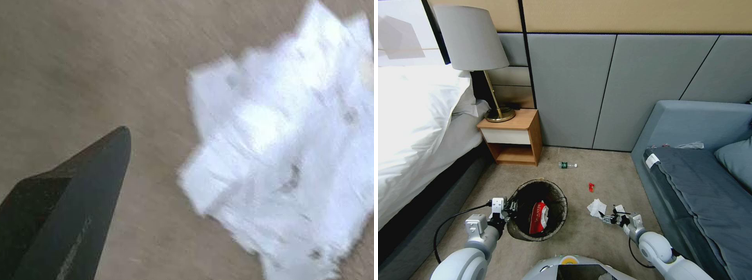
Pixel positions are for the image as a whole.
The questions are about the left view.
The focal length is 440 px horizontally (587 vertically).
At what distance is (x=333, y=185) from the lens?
0.243 metres

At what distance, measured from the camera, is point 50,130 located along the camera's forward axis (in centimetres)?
30.2

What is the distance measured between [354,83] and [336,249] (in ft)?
0.260

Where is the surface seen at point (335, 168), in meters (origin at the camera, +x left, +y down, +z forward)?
(-0.087, 0.013, 0.246)

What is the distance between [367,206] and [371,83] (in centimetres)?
6.1

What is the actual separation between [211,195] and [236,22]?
0.099m

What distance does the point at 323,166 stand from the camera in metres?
0.248

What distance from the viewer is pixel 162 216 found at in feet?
0.870

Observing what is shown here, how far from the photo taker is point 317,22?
0.882 ft

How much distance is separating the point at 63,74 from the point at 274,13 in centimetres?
14.6

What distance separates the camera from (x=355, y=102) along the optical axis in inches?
10.05

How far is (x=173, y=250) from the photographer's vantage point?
0.844 feet

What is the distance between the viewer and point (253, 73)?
0.913 ft

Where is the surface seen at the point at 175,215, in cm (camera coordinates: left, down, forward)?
(0.5, 3.3, 26.4)
